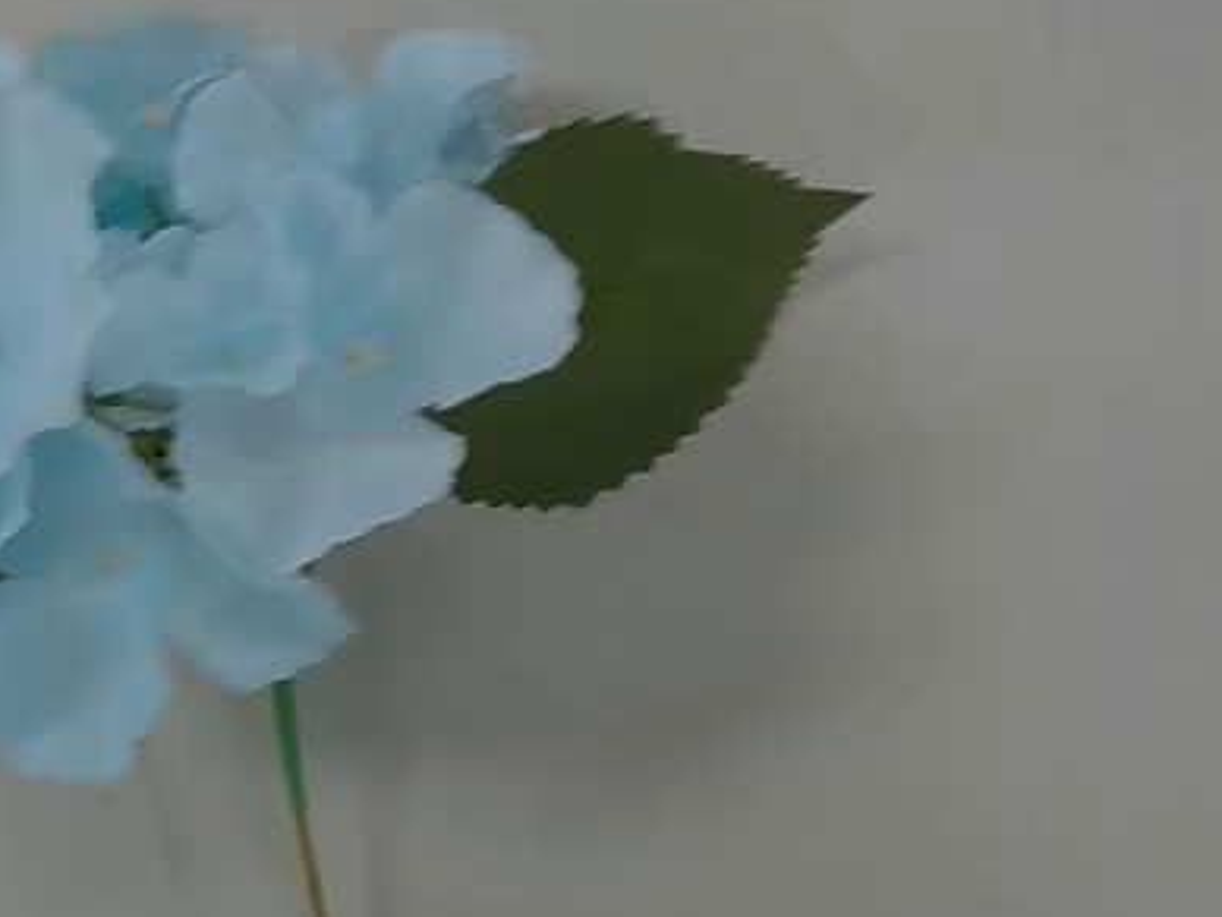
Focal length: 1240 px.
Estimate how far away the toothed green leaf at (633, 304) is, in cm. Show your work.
Real size ≈ 7.3 cm
Edge pixels: (562, 504), (690, 148)
Apparent size = √((690 - 562)² + (504 - 148)²) = 378 px
Depth = focal length · real size / apparent size = 1240 · 7.3 / 378 = 23.9 cm
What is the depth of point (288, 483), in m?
0.161
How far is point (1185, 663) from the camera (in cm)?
22.7
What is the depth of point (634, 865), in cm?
26.0
